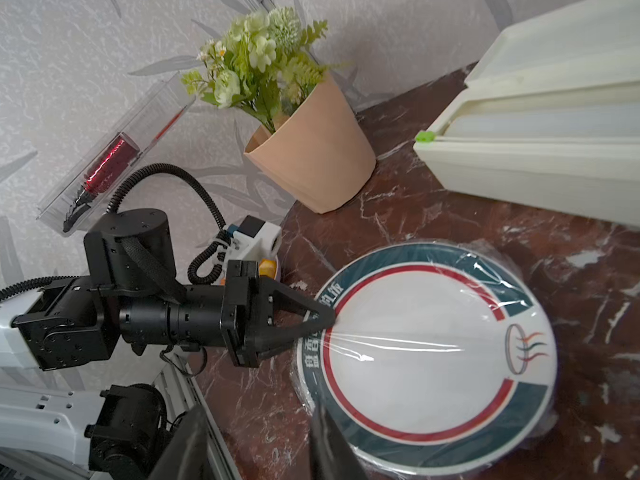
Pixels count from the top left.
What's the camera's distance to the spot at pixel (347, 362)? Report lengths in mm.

288

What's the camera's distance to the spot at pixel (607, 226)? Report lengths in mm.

311

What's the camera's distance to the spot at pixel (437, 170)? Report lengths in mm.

424

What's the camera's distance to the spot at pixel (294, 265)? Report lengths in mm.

591

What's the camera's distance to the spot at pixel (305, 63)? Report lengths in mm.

516

